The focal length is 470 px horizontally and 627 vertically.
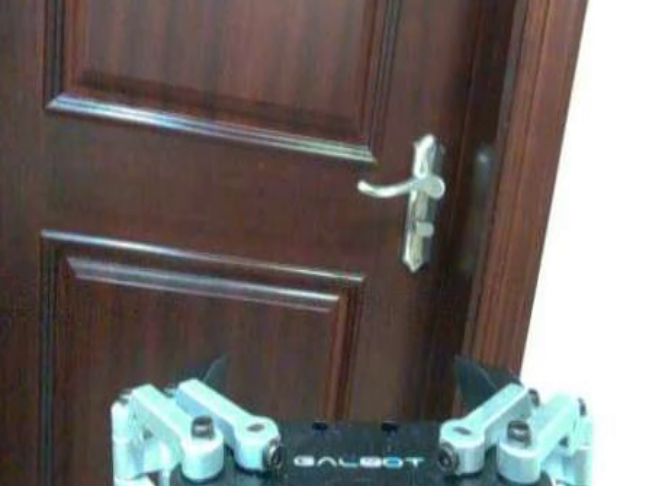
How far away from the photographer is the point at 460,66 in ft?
2.06

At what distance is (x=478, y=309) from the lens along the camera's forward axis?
586mm

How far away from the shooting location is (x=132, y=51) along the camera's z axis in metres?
0.59

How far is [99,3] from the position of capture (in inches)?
22.48

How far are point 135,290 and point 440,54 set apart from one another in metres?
0.48

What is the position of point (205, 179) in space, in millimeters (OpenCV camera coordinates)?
(-159, -65, 623)

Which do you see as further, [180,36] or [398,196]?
[398,196]

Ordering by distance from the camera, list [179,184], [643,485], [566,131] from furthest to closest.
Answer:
[643,485]
[179,184]
[566,131]

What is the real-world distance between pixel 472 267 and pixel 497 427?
486mm

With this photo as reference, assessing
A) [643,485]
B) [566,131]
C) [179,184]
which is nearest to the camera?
[566,131]

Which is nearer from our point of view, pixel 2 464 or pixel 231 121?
pixel 231 121

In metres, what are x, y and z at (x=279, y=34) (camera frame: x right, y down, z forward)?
(-0.059, -0.204, 0.599)

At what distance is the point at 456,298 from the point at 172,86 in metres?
0.43

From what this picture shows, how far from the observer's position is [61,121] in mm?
591

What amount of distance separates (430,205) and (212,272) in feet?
1.00

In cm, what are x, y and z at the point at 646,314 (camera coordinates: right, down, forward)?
(42.5, 7.0, 62.2)

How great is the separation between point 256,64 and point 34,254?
352mm

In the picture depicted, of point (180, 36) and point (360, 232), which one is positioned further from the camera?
point (360, 232)

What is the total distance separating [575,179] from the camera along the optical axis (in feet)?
1.90

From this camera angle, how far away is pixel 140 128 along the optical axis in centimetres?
60.2

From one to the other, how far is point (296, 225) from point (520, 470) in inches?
21.19

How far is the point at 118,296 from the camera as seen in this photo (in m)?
0.64

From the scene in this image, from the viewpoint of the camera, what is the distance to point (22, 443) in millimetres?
670
